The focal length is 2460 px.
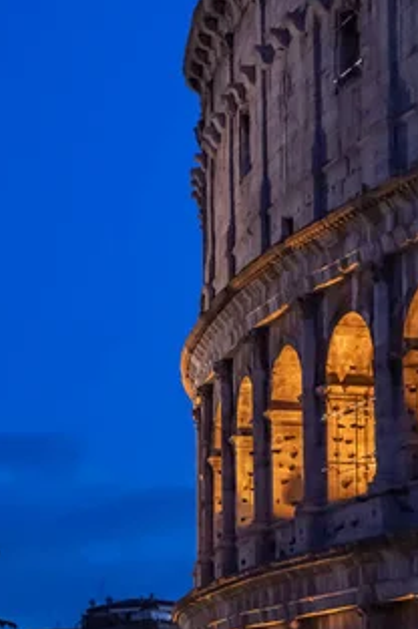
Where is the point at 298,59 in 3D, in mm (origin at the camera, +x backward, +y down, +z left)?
(-37533, -3889, -1363)

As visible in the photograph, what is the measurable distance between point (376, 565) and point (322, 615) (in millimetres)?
2669

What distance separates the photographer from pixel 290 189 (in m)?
37.4

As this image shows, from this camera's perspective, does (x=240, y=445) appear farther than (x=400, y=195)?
Yes

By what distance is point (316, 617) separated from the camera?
34.7 meters

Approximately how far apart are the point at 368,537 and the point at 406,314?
2960 millimetres

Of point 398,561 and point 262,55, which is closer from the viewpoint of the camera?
point 398,561

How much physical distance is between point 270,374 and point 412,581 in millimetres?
7562

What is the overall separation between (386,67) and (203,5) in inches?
409

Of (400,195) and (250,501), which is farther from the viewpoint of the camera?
(250,501)

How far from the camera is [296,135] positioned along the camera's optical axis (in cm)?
3730

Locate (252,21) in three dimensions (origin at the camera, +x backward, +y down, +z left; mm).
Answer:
(-40694, -4848, -714)

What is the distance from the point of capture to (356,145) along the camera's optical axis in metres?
34.4

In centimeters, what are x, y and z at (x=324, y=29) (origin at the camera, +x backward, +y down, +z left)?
(-3623, -420, -170)

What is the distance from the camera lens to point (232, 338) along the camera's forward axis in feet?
133

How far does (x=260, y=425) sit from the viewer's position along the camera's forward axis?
38304 mm

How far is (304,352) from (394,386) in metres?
3.35

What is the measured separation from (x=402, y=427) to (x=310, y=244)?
3948mm

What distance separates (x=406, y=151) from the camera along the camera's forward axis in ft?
107

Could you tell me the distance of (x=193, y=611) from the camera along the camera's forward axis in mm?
42504

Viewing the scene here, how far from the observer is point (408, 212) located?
31857 mm
